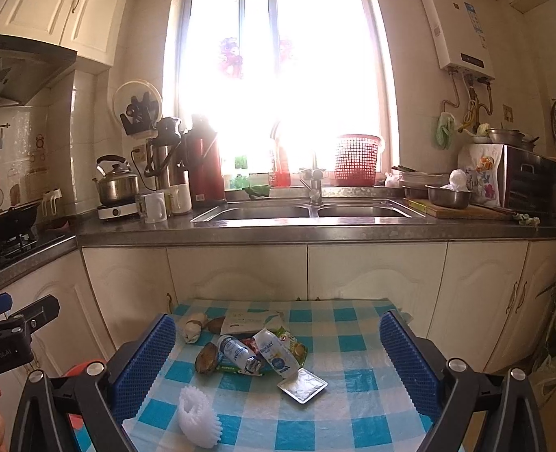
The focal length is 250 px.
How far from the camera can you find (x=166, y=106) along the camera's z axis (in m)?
1.114

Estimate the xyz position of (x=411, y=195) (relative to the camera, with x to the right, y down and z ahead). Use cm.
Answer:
(55.3, -13.5, 92.9)

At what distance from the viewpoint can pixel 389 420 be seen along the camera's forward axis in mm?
261

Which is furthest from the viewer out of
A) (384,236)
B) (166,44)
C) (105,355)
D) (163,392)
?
(166,44)

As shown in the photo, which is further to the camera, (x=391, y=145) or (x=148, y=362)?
(x=391, y=145)

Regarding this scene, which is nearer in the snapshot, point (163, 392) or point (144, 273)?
point (163, 392)

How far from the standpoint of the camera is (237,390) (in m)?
0.355

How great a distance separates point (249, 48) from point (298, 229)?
1.134m

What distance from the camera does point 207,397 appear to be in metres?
0.336

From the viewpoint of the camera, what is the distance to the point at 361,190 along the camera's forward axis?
3.486 feet

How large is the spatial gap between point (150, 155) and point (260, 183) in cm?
53.2

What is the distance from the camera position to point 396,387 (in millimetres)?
326

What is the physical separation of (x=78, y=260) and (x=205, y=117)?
759mm

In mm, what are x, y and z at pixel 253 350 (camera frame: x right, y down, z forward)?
(-46, 227, 417)

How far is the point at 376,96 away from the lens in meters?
1.094

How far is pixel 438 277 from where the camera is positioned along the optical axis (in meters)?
0.609

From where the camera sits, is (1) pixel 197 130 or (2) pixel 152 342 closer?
(2) pixel 152 342

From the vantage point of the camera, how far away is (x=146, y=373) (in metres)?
0.074

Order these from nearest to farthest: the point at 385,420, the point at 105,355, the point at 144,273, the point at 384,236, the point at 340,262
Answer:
1. the point at 385,420
2. the point at 384,236
3. the point at 340,262
4. the point at 144,273
5. the point at 105,355

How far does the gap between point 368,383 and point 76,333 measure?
96.4 centimetres

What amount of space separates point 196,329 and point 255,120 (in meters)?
1.044

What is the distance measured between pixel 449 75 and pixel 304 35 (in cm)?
78.9

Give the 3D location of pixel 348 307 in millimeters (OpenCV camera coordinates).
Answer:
(184, 211, 609)
